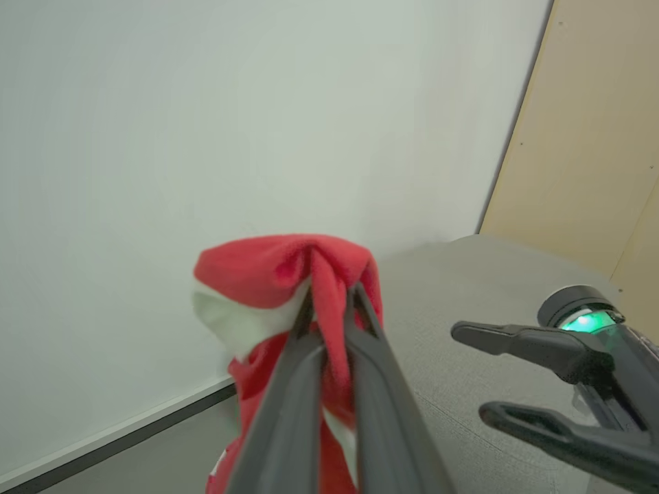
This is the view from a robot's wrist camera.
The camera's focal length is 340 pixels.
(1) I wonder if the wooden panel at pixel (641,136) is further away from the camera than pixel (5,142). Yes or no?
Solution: Yes.
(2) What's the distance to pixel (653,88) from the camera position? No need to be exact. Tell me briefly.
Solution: Looks like 120 centimetres.
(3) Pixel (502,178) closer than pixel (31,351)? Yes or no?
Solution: No.
